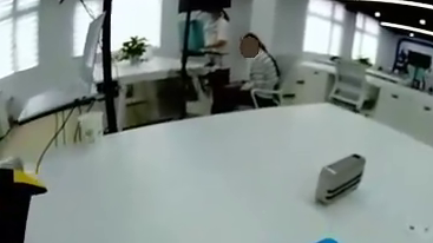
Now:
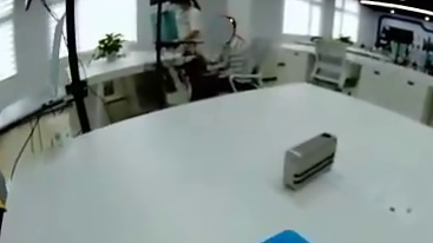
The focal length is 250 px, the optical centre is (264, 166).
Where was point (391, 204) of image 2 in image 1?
[410, 223]
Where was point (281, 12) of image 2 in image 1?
[303, 29]
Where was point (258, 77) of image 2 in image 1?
[279, 93]
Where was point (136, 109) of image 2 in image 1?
[155, 113]
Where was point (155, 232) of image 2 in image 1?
[194, 235]
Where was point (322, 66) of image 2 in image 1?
[342, 87]
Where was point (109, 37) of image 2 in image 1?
[133, 40]
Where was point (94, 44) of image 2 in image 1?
[119, 46]
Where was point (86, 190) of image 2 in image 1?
[120, 189]
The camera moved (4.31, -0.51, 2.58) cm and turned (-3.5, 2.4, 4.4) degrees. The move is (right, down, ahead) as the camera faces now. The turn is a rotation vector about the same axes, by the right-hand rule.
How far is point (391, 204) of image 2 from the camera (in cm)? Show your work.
In image 1: (410, 223)
Lens distortion: too large to triangulate
Depth ~ 37.9 cm
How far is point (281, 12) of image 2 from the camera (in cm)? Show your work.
In image 1: (303, 29)
Lens distortion: too large to triangulate
Depth ~ 389.4 cm
